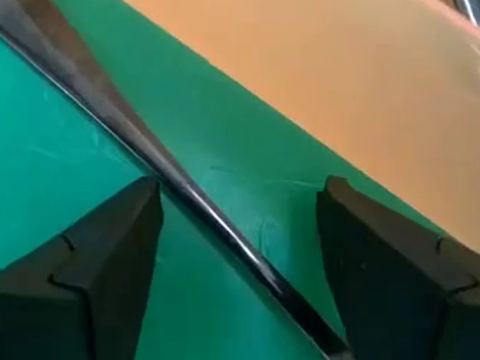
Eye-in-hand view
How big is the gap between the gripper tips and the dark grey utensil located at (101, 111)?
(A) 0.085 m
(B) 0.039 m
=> B
